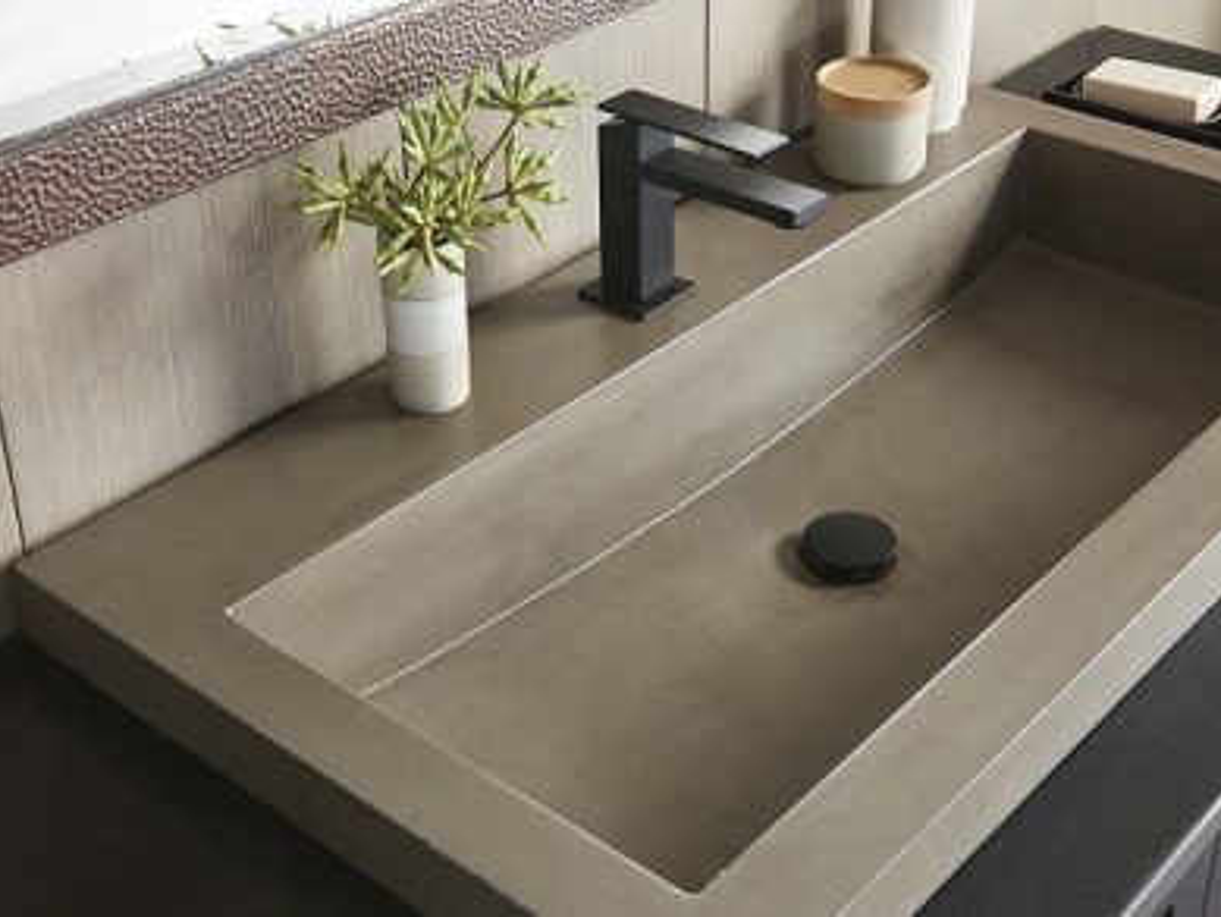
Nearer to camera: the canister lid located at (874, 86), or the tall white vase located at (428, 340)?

The tall white vase.

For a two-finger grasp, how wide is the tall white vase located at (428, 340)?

Roughly 4.8 cm.

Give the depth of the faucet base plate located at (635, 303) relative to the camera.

Roughly 215.9 cm.

